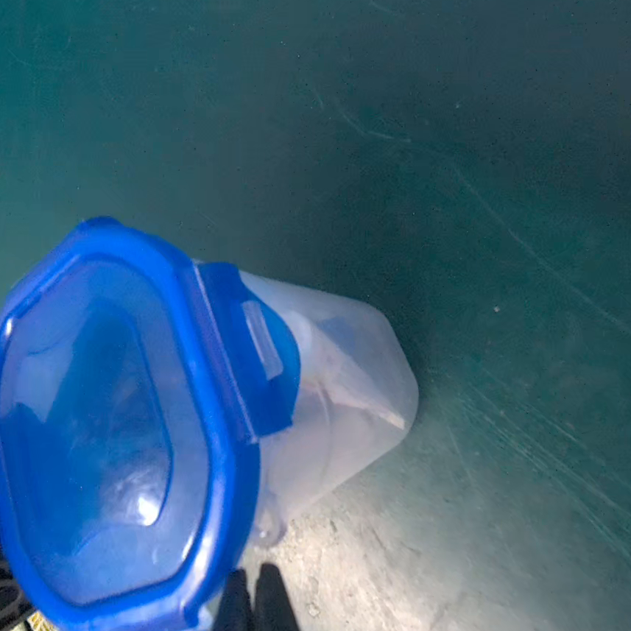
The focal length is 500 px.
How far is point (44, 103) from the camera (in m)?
0.365
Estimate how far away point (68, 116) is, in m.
0.349
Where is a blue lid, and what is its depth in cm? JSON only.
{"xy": [140, 364], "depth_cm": 11.3}
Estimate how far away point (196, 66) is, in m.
0.289
